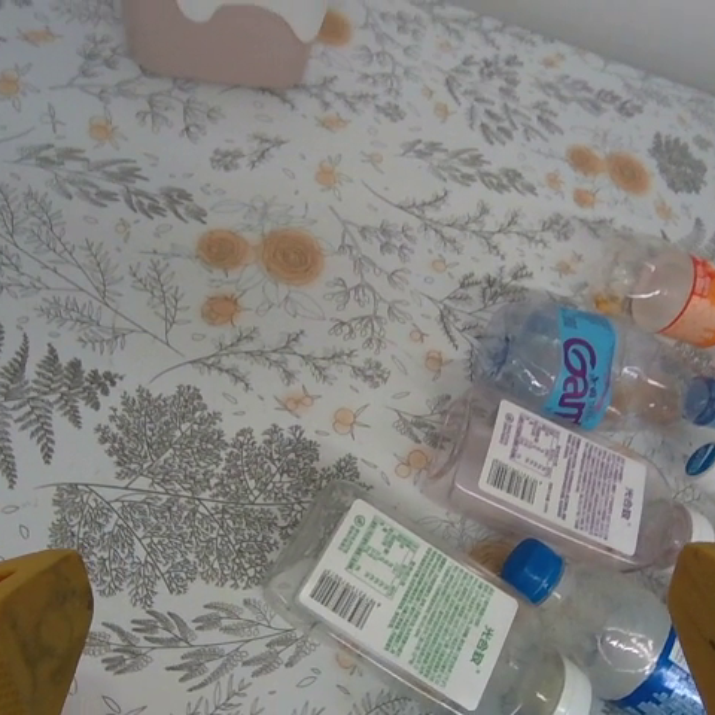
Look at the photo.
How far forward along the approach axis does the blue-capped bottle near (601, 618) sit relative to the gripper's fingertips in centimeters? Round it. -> 14 centimeters or so.
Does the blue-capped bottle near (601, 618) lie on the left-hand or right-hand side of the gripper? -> Looks like right.
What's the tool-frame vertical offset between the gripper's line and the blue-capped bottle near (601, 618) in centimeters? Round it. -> That's 17 centimeters down, gripper frame.
